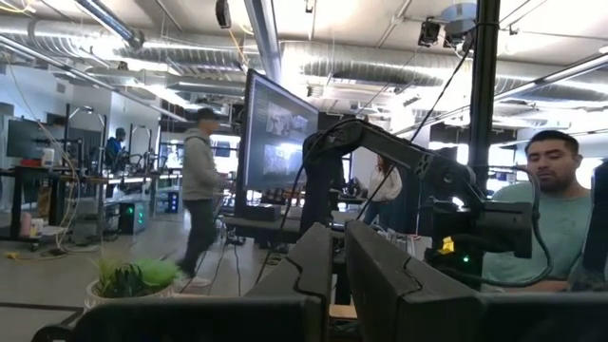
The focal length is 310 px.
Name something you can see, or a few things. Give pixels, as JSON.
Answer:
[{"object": "person walking", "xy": [199, 180]}]

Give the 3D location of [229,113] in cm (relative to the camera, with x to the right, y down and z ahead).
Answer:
(-130.6, -102.4, 520.5)

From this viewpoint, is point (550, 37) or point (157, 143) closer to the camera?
point (550, 37)

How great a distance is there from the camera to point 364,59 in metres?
3.86

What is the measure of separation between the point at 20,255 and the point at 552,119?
7146 mm

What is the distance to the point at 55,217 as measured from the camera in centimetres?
389.2

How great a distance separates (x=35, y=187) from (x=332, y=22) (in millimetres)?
4152

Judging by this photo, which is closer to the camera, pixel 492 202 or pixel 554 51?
pixel 492 202

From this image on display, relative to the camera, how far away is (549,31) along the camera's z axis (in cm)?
318.3

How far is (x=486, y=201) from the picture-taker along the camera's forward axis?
44.5cm

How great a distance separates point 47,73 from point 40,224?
2443mm

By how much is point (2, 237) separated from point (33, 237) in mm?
410

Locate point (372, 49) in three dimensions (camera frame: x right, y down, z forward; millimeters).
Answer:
(837, -1566, 3865)

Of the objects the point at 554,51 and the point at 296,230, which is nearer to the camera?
the point at 296,230

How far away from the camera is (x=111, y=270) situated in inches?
18.69

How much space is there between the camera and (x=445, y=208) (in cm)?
46.5

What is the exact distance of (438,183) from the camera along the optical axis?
0.46 metres

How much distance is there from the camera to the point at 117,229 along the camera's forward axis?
4496mm
